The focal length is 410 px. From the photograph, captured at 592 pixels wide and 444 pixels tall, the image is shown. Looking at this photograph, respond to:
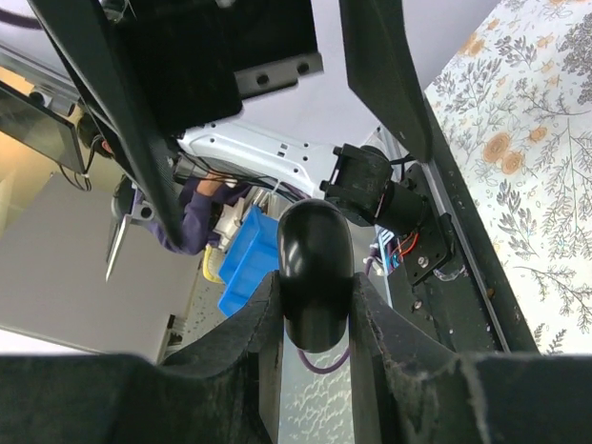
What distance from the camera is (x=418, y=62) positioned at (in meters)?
0.718

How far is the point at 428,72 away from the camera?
28.63 inches

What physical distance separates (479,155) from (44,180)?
123.05 inches

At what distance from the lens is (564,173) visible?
0.382m

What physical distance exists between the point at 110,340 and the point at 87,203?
0.804 metres

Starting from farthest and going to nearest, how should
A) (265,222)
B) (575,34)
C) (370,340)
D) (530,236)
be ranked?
(265,222), (575,34), (530,236), (370,340)

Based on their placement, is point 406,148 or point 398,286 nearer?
point 406,148

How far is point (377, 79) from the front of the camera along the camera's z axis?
0.156 m

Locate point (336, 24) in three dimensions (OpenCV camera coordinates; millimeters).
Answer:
(69, -330, 686)

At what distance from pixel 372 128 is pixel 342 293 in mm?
747

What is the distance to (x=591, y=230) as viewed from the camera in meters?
0.336

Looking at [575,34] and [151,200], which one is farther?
[575,34]

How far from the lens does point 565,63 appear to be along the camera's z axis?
0.437 m

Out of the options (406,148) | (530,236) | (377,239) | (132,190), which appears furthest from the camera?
(132,190)

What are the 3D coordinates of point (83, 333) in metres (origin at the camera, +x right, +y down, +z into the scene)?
(-1.021, 0.541, 2.030)

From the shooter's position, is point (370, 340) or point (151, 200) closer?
point (370, 340)

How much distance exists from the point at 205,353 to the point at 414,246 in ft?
1.621

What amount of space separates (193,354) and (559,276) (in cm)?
36.8

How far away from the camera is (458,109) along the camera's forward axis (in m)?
0.593

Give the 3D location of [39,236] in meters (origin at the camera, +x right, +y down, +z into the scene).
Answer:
(-1.322, 0.077, 2.197)

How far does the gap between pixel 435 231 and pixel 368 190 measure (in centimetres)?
10.3

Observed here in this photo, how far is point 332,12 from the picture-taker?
67.5 cm

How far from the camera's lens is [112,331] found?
6.841 feet
